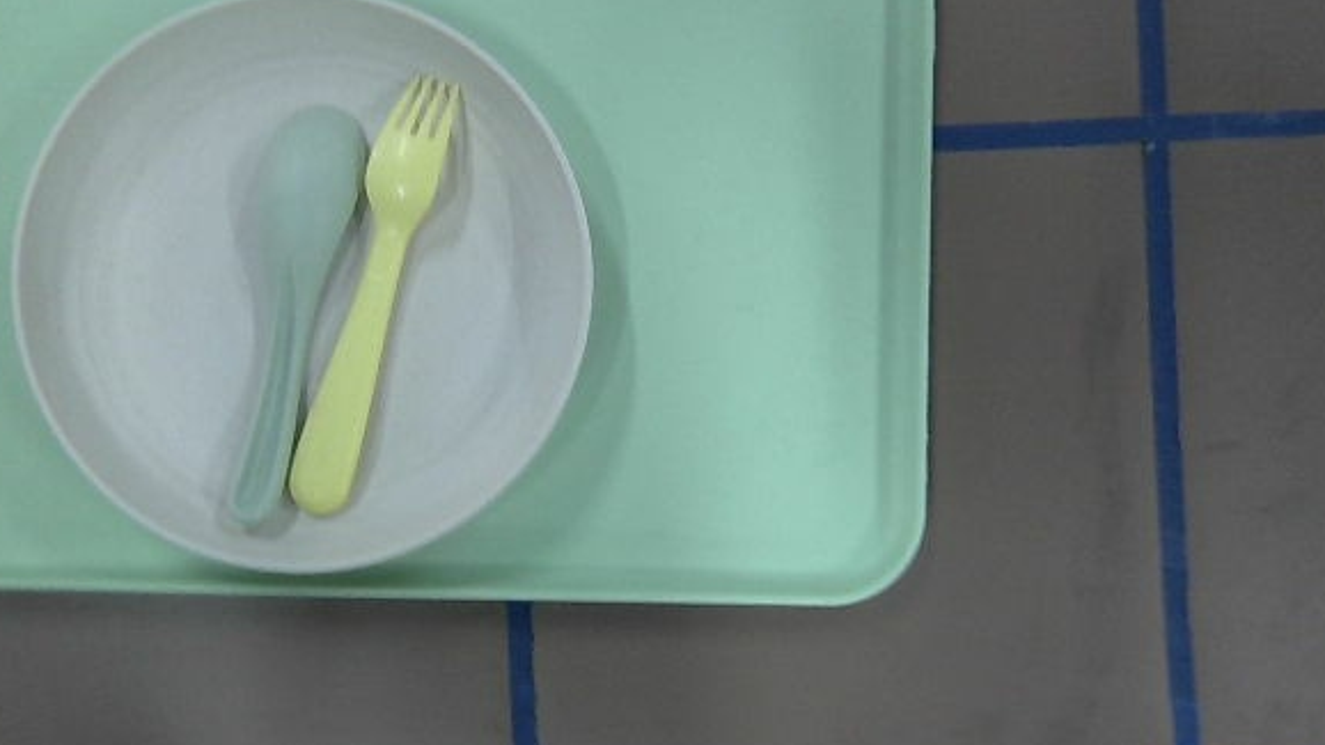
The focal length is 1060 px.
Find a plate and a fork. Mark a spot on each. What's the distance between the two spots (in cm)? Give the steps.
Plate: at (138, 326), depth: about 38.5 cm
Fork: at (404, 168), depth: about 37.6 cm
Difference in the image plane: about 11.3 cm
Depth difference = 38.5 - 37.6 = 0.9 cm
Straight-line distance = sqrt(difference in the image plane^2 + depth difference^2) = sqrt(11.3^2 + 0.9^2) = 11.3 cm
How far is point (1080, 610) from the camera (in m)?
0.39
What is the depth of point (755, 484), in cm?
39.1
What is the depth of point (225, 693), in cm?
38.8
